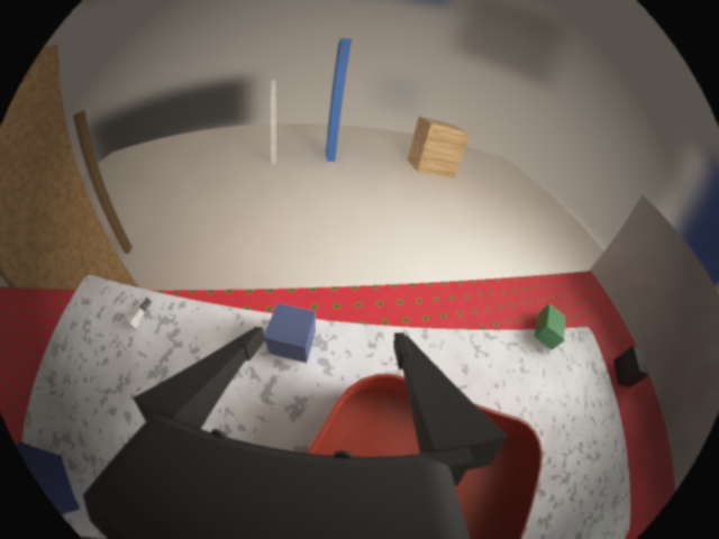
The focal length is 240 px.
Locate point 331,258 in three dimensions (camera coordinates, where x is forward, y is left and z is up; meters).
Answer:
(1.415, 0.163, 0.063)

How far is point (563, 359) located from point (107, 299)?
1.631 feet

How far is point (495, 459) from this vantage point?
11.7 cm

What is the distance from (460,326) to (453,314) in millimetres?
13

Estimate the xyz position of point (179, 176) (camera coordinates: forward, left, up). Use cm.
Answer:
(193.6, 193.5, 99.5)

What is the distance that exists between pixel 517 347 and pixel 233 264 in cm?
140.0

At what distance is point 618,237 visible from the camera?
0.894ft

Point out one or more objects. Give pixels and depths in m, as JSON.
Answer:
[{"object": "bolt", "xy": [138, 314], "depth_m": 0.145}, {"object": "block", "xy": [291, 332], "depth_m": 0.147}]

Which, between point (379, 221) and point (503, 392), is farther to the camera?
point (379, 221)

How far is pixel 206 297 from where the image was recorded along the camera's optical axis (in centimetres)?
18.4

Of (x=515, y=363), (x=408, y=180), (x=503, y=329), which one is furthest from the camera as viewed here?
(x=408, y=180)

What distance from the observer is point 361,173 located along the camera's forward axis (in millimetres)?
2315

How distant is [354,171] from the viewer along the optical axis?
233.3 cm

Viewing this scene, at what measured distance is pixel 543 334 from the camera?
0.633ft

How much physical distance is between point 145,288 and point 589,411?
5.777ft

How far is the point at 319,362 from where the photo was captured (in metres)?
0.16

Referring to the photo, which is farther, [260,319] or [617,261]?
[617,261]

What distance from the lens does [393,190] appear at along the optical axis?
7.066ft
